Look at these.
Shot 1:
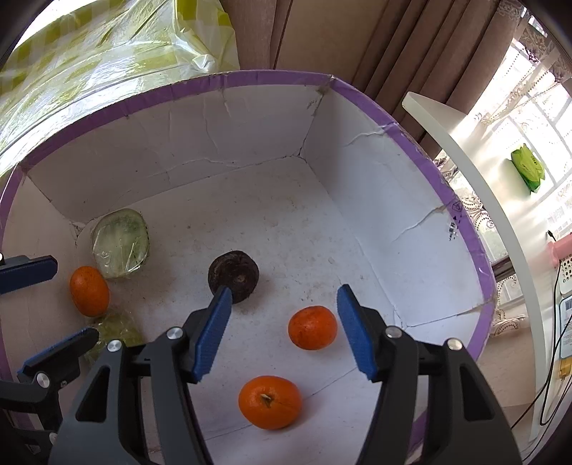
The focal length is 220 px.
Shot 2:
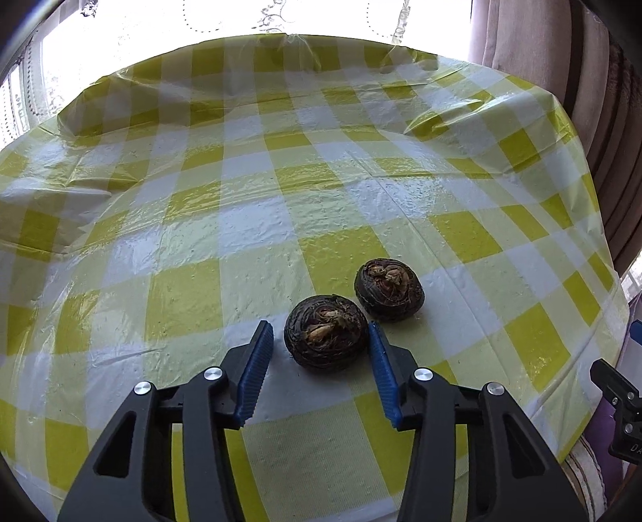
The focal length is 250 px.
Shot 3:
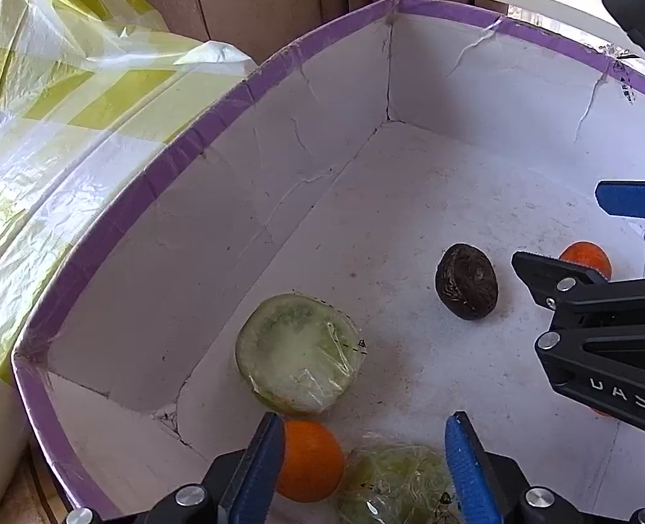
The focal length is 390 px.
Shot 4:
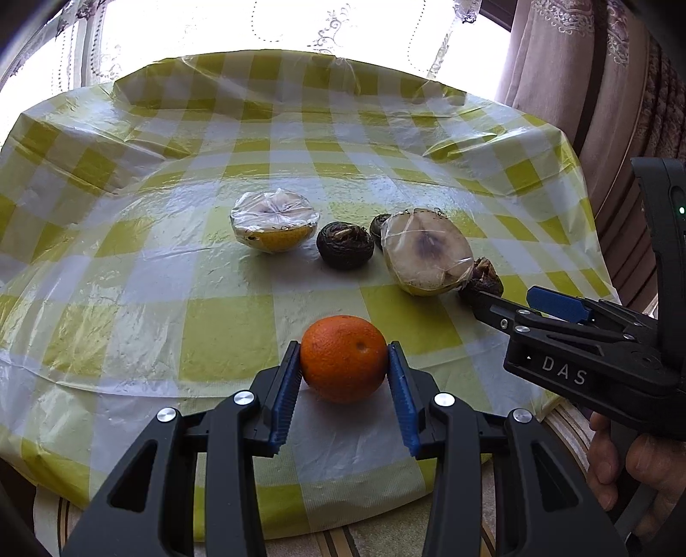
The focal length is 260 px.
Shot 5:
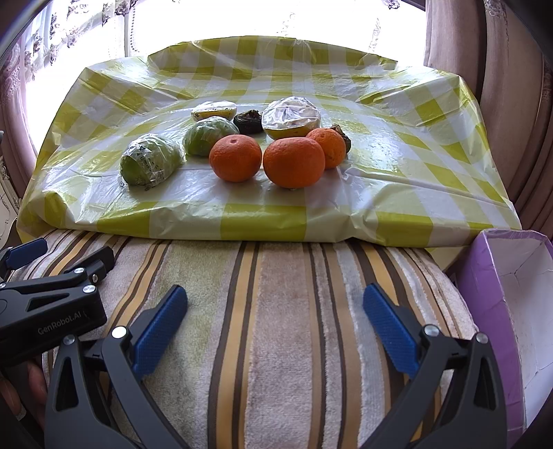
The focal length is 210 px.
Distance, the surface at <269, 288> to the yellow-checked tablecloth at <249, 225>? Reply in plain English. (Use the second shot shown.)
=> I get 6.3 cm.
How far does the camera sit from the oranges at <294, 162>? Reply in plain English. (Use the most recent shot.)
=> 13.7 cm from the camera.
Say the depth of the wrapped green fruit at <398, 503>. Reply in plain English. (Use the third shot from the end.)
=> 12.8 cm.
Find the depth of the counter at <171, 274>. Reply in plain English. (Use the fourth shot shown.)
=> Roughly 15.7 cm from the viewpoint.
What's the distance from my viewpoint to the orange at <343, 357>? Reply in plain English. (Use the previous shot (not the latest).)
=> It's roughly 10.2 cm from the lens.
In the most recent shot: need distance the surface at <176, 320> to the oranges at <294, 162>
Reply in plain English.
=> Around 11.8 cm.
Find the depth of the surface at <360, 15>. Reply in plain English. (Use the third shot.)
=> Close to 20.8 cm.
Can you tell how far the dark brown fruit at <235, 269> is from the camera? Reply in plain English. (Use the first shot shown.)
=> I'd say 16.2 cm.
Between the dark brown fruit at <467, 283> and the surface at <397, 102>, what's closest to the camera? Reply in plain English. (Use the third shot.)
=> The dark brown fruit at <467, 283> is nearer.
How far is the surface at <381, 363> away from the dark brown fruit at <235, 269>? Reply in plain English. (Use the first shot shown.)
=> Just about 12.4 cm.
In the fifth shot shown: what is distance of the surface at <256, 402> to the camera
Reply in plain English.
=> It's 6.6 cm away.
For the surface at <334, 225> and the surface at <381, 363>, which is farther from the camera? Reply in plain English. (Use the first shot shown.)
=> The surface at <334, 225> is deeper.
